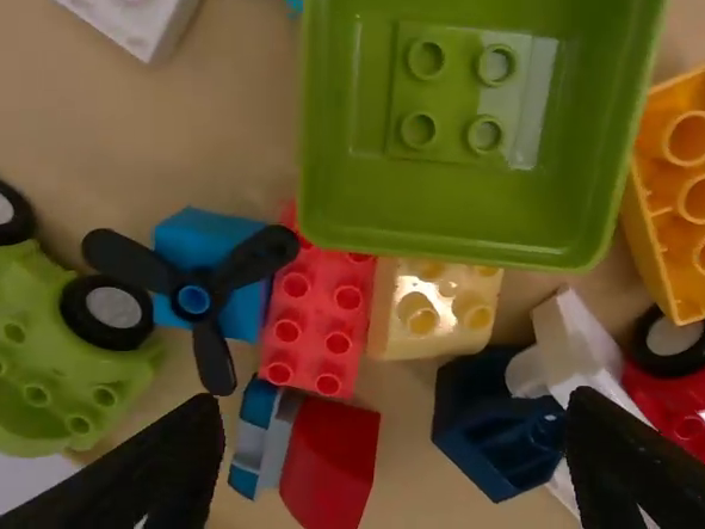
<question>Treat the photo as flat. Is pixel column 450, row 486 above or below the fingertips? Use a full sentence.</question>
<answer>In the photo, pixel column 450, row 486 is below the fingertips.</answer>
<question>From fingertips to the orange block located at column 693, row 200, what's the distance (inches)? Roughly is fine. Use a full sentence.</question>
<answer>From the fingertips, the distance to the orange block located at column 693, row 200 comes to 4 in.</answer>
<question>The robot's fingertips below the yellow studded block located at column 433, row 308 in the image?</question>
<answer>Yes.</answer>
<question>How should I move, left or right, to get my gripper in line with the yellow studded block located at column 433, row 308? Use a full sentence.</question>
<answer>From the hand's current position, the yellow studded block located at column 433, row 308 is to the right.</answer>
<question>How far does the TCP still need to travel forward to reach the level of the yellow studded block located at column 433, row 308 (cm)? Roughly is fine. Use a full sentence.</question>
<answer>Along where the gripper points, the separation between its tips and the yellow studded block located at column 433, row 308 is 4 cm.</answer>
